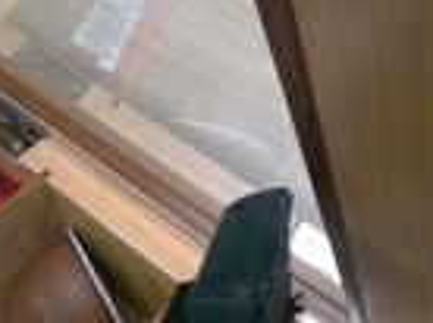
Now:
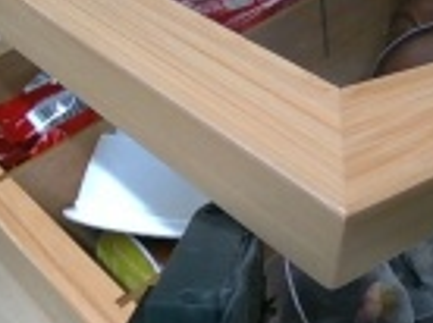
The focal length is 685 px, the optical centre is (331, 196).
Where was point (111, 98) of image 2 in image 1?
out of view
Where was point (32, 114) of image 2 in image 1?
out of view
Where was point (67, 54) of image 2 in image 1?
out of view
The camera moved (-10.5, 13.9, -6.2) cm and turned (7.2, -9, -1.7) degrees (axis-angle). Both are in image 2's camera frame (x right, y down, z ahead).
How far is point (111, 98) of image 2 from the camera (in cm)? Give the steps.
In image 1: out of view, so can't triangulate
Depth ≈ 9.4 cm
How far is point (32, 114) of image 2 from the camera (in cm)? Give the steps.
In image 1: out of view, so can't triangulate
Depth ≈ 23.2 cm
